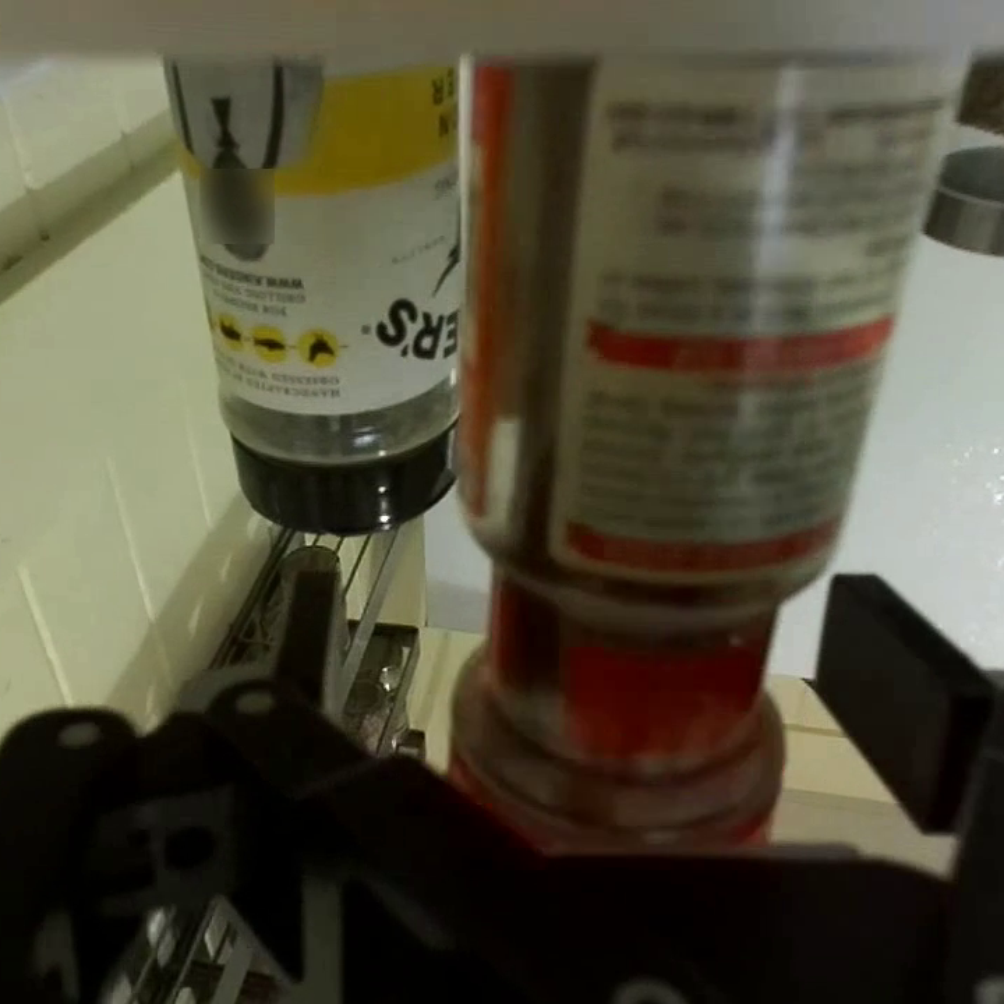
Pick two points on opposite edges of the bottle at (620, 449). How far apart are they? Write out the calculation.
Actual span ≈ 3.8 cm
Endpoints: (458, 446), (861, 454)
Span in pixels = √((861 - 458)² + (454 - 446)²) = 403 px
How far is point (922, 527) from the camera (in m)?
0.829
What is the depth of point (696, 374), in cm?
8.5
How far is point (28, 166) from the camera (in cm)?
40.9
